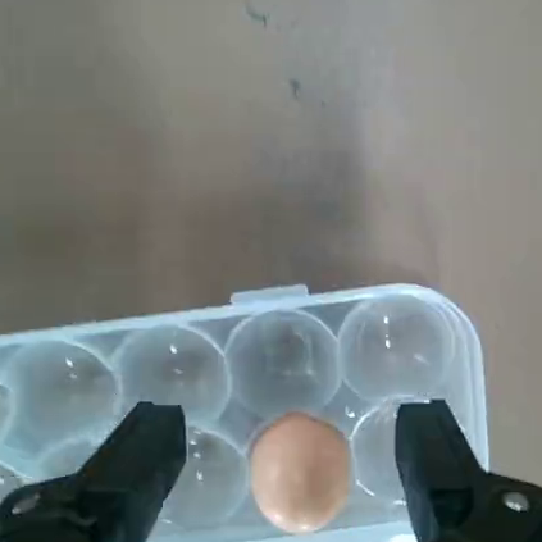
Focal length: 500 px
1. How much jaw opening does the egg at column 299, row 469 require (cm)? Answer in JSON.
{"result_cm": 4.3}
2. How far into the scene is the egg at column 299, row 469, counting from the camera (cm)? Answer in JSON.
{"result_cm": 19.7}
